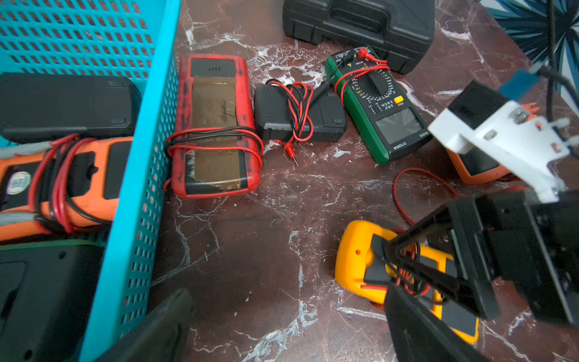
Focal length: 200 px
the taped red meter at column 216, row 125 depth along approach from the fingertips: 16.6 cm.
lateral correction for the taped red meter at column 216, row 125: Left.
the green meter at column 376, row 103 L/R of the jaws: Right.
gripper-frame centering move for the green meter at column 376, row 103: Right: 11.9 cm and up: 5.1 cm.
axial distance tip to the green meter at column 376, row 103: 22.8 cm.
